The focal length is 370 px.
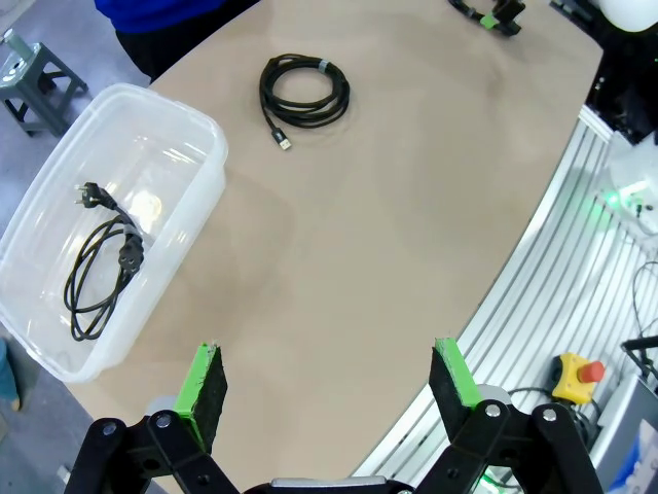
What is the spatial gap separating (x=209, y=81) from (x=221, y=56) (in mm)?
58

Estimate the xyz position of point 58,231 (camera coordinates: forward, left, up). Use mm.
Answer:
(415, 366, 30)

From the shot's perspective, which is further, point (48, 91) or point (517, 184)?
point (48, 91)

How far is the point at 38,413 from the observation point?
1.154m

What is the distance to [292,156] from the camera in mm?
500

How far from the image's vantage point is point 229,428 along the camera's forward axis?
0.410 m

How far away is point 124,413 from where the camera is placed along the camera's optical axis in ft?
1.329

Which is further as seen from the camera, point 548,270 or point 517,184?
point 548,270

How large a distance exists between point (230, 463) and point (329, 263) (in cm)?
28.2

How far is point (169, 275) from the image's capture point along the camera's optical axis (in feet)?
1.393

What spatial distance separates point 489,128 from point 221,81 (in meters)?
0.429

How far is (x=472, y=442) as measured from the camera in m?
0.084

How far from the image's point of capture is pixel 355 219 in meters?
0.481

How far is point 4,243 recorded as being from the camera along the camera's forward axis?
1.099 feet

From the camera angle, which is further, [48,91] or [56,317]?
[48,91]

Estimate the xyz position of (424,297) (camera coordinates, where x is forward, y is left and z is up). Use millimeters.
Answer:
(460, -123, -57)

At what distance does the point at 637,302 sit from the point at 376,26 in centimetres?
80.0

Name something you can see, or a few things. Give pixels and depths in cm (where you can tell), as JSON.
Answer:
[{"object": "clear bin", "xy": [210, 139]}, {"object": "thin coil", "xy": [303, 91], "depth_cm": 52.8}]
